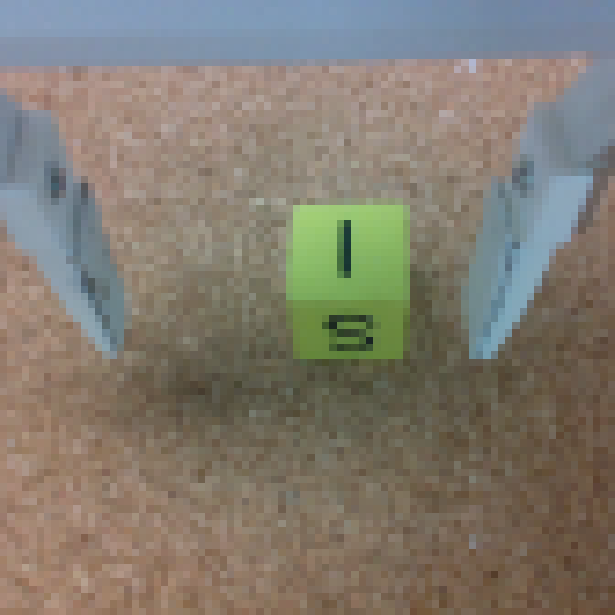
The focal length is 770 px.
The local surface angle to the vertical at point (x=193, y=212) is 90°.
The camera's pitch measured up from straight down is 32°.
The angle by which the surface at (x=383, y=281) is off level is 3°.
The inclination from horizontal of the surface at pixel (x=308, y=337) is 89°.
